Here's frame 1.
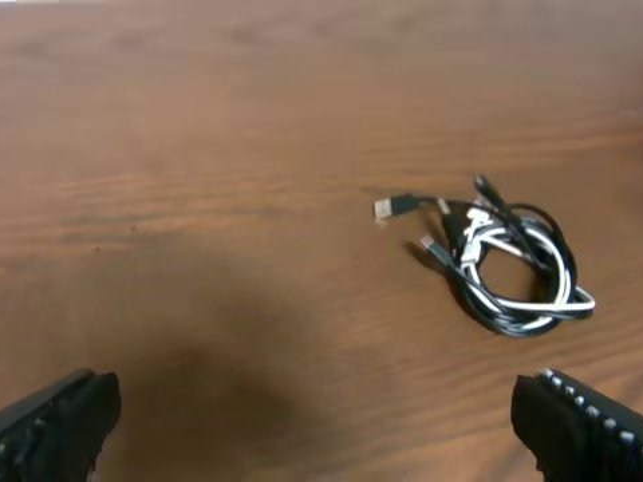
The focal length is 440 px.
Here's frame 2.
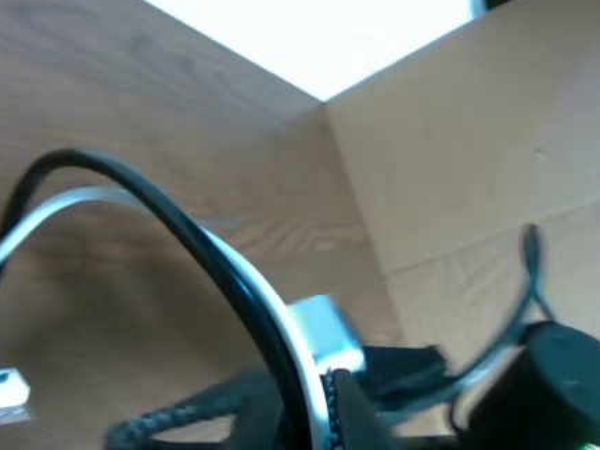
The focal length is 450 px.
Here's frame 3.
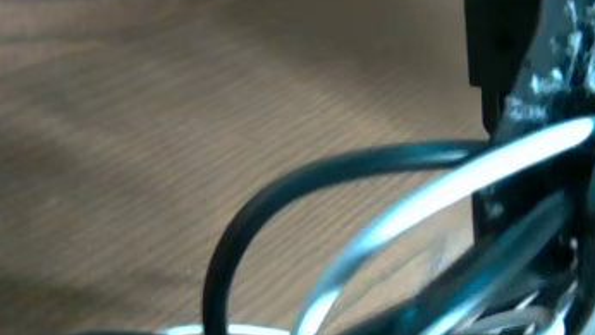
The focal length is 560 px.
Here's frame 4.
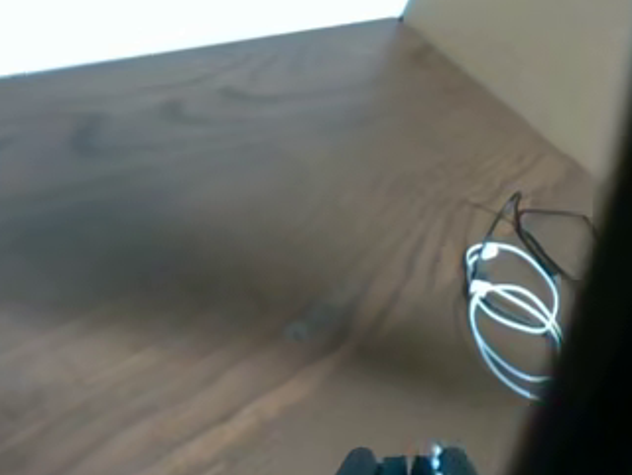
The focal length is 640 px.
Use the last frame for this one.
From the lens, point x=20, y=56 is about 54 cm away.
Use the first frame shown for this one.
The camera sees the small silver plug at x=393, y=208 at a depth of 33 cm.
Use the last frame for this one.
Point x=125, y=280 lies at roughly 44 cm from the camera.
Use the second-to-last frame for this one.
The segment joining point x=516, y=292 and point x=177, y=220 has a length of 19 cm.
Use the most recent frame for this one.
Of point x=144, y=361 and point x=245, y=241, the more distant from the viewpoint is point x=245, y=241.
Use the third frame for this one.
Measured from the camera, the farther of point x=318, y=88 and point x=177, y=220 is point x=318, y=88.
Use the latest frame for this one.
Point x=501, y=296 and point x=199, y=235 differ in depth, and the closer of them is point x=199, y=235.
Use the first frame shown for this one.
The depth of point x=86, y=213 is 29 cm.
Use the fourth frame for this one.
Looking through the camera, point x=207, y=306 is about 45 cm away.
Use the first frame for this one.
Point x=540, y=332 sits 28 cm from the camera.
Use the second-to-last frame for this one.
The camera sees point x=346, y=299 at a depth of 28 cm.
